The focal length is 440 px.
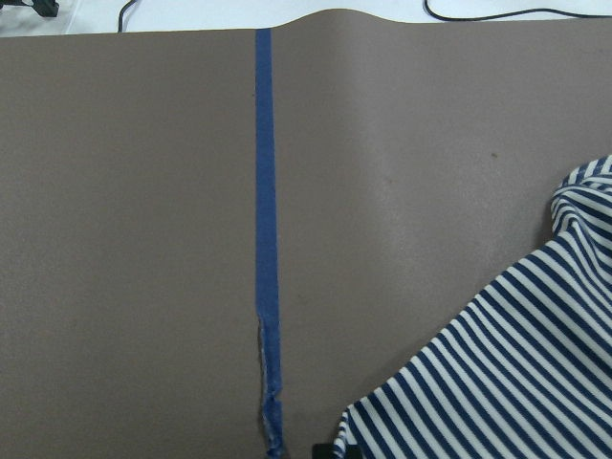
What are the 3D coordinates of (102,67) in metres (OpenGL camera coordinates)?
(-0.125, 0.101, -0.273)

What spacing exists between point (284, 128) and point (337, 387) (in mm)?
140

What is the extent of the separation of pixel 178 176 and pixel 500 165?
0.168 meters

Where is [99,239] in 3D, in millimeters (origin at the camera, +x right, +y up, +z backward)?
(-97, -3, -210)

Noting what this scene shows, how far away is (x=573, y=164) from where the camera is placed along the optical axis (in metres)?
0.234

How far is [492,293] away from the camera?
0.191 metres

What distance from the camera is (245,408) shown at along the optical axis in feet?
0.557

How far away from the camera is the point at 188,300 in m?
0.193

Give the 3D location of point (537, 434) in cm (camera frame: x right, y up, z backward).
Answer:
(8.4, -7.3, -16.0)

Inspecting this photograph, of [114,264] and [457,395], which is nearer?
[457,395]

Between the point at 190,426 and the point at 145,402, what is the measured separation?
0.020 metres

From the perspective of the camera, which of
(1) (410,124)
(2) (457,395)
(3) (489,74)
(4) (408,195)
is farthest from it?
(3) (489,74)

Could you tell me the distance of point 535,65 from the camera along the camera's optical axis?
0.904ft

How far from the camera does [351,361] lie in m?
0.179

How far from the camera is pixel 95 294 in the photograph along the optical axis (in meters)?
0.195

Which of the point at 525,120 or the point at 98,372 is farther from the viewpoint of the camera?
the point at 525,120

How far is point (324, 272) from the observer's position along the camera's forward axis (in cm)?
20.0

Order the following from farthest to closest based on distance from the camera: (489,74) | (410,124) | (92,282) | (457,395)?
(489,74) → (410,124) → (92,282) → (457,395)

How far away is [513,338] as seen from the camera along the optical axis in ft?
0.592

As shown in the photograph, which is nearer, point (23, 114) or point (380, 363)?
point (380, 363)

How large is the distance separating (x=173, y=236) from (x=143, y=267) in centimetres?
1.9

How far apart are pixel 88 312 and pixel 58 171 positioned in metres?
0.085

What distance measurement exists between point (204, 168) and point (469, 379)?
0.520 feet
